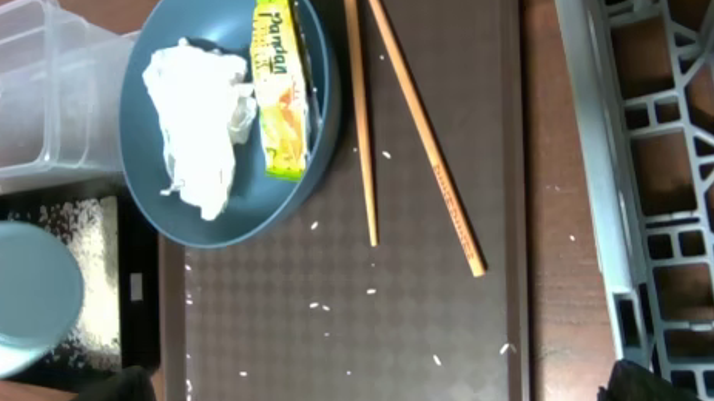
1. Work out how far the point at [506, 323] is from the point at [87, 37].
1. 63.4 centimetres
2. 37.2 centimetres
2. 37.2 centimetres
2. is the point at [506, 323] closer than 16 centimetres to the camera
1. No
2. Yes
1. No
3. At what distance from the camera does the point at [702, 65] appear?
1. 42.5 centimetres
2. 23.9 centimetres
2. 23.9 centimetres
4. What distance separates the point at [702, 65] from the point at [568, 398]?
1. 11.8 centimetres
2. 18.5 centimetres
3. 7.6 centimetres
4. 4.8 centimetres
2. 18.5 centimetres
